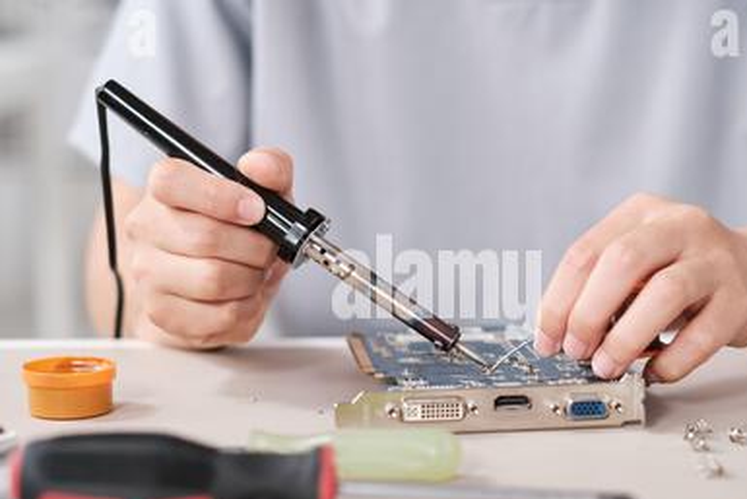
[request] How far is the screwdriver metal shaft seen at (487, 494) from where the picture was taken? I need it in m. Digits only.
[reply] 0.609
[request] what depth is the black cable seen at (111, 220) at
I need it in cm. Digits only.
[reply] 87.5
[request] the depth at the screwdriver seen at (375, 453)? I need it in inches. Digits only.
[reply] 24.9
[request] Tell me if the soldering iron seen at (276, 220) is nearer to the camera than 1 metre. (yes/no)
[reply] yes
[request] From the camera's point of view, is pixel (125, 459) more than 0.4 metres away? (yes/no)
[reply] yes
